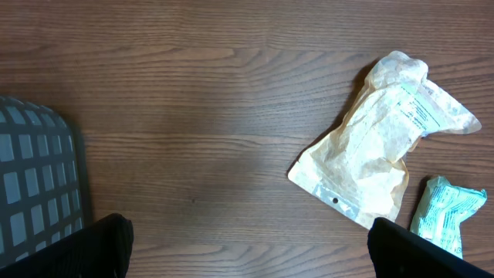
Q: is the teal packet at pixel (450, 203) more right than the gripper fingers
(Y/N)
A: Y
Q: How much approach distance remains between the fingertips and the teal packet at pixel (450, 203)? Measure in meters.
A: 0.197 metres
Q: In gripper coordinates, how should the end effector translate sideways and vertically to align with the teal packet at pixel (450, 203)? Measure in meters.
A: right 0.278 metres / down 0.156 metres
